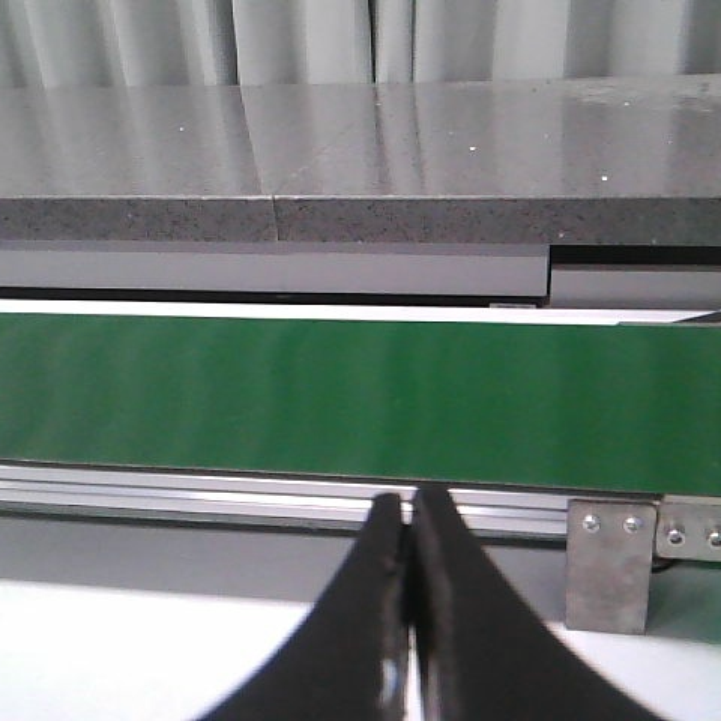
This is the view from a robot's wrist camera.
**Question:** What's the minimum gripper opening that fits around the metal bracket at column 612, row 562? I need it in m.
**Answer:** 0.033

**Question:** how far away is the metal bracket at column 612, row 562 from the camera in this shot
I need it in m.
**Answer:** 0.300

